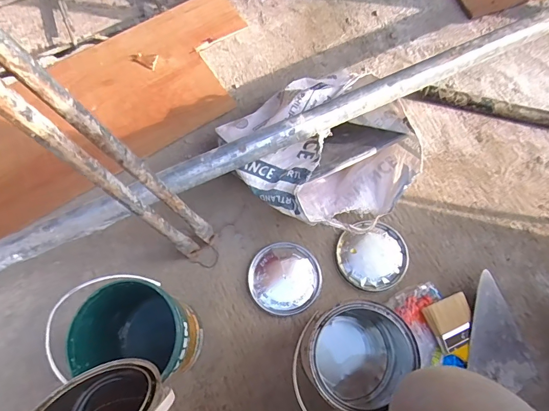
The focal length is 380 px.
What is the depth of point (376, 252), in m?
0.791
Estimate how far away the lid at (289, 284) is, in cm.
78.9
